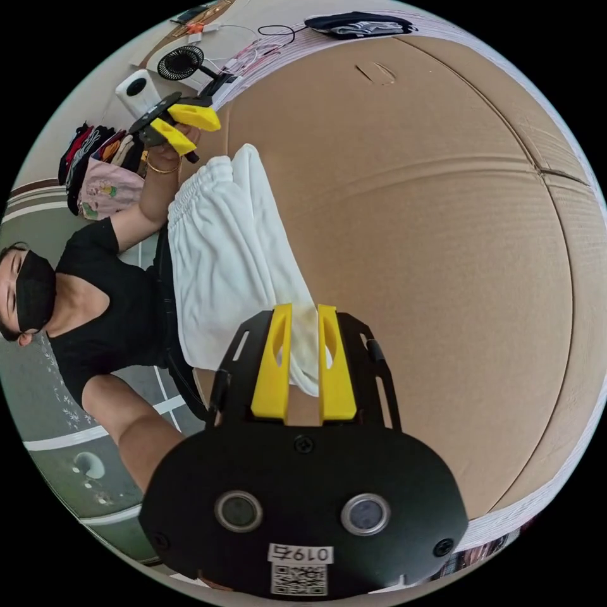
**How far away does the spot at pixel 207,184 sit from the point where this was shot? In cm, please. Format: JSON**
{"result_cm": 45.9}

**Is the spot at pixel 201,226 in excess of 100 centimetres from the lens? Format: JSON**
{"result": false}

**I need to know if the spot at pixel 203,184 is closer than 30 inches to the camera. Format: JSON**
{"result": true}

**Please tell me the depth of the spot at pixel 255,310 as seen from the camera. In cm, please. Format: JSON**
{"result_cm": 46.9}

